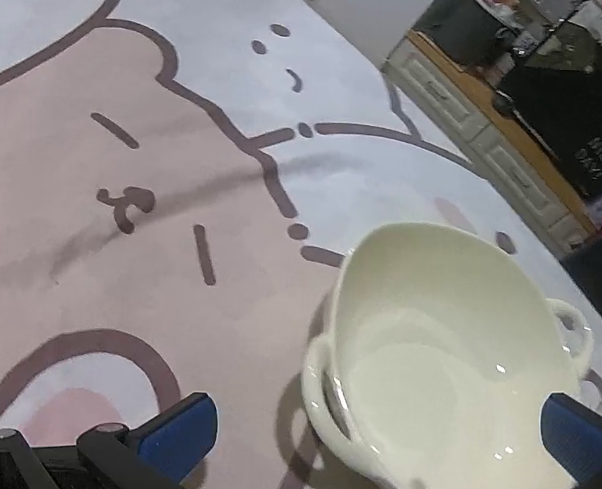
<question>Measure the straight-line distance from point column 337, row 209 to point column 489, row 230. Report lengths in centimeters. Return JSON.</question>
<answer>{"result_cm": 15.5}</answer>
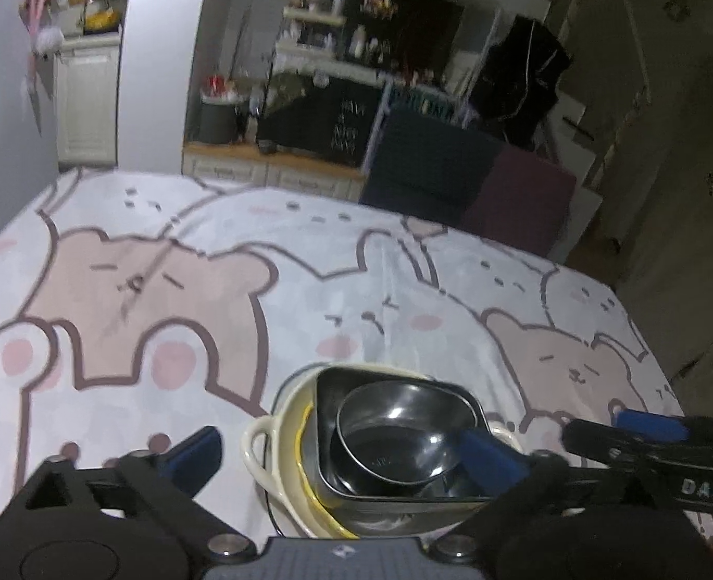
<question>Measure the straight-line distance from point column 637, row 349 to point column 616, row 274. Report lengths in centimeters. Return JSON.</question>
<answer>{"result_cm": 262.7}</answer>
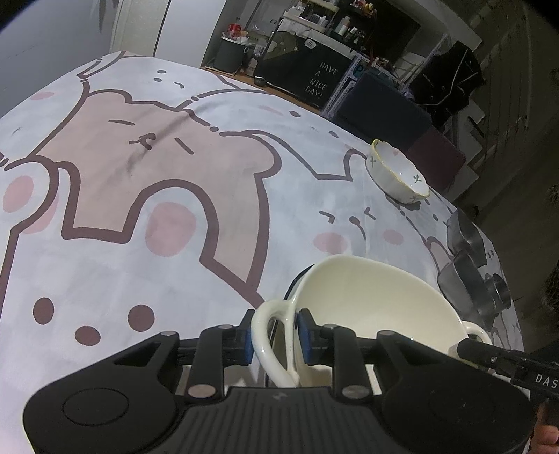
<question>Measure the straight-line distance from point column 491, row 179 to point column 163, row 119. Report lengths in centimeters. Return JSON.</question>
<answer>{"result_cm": 340.7}</answer>
